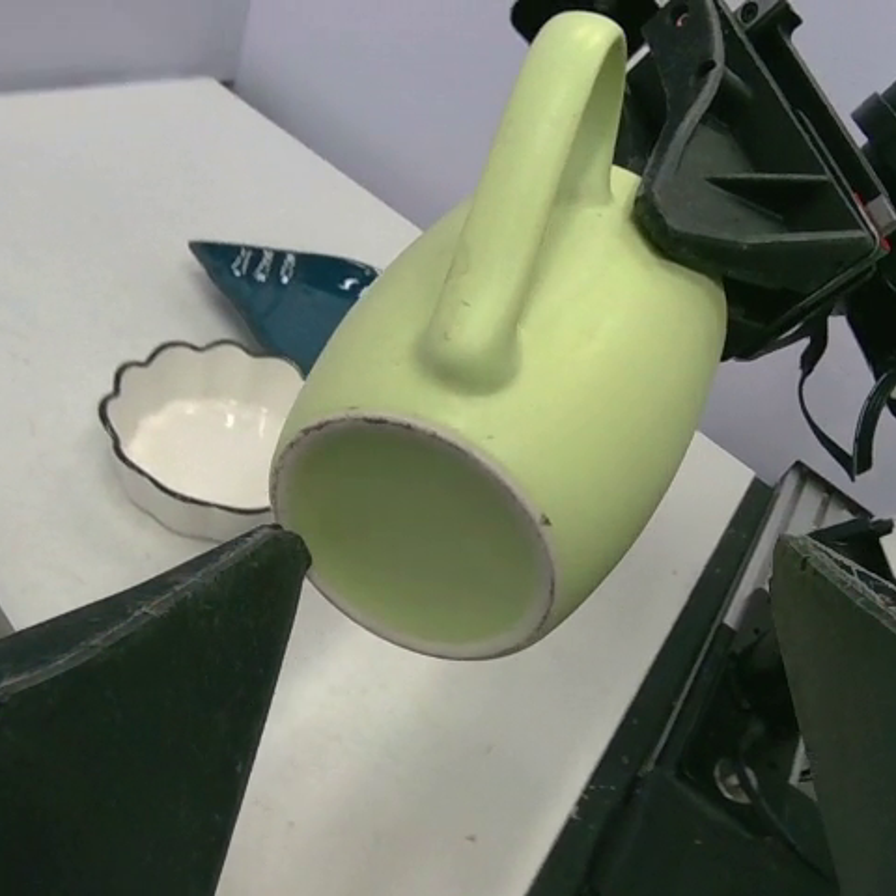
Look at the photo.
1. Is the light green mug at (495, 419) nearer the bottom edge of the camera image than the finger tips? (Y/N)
N.
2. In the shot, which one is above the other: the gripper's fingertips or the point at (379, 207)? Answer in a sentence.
The point at (379, 207) appears above the gripper's fingertips in the shot.
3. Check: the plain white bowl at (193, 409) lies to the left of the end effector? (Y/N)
Y.
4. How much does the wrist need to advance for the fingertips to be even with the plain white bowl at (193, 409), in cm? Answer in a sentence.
Along the gripper's pointing direction, the plain white bowl at (193, 409) lies ahead of the fingertips by 26.3 cm.
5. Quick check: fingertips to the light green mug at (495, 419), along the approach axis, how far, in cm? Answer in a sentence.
In the pointing direction, the distance still to close between the jaws and the light green mug at (495, 419) is 0.5 cm.
